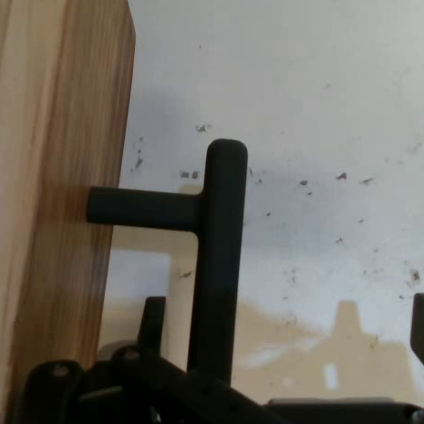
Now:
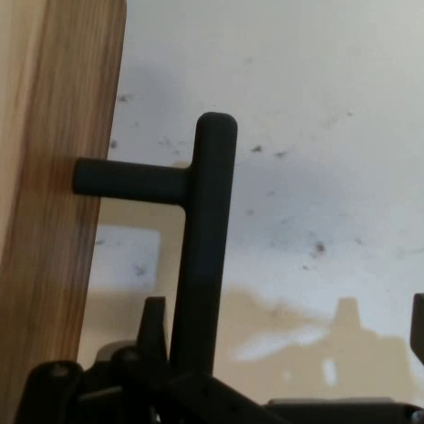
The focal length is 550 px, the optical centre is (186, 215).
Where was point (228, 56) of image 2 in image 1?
[308, 84]
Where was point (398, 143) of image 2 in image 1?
out of view
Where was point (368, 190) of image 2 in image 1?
out of view
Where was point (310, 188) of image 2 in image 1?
[400, 215]
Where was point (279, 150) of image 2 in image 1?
[366, 177]
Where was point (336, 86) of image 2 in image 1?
[421, 111]
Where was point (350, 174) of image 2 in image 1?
out of view
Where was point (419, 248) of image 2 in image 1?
out of view
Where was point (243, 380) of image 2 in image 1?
hidden
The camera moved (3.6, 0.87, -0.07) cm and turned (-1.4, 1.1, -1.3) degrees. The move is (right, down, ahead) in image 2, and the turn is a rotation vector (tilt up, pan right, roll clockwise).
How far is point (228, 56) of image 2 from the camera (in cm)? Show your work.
In image 1: (308, 84)
Lens distortion: small
Without the rotation = (308, 84) rotated by (1.4, -1.1, 1.3) degrees = (301, 73)
Shift in x = 301 - 228 = 73 px
Pixels from centre = 301 - 186 = 115 px
Depth = (focal length * move right - pixels from centre * move ahead) / shift = (550 * 3.6 - 115 * (-0.07)) / 73 = (1980 - (-8.05)) / 73 = 1988.05 / 73 = 27.2 cm
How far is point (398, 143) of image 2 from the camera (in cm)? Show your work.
In image 1: out of view, so can't triangulate
Estimated depth ≈ 26.3 cm
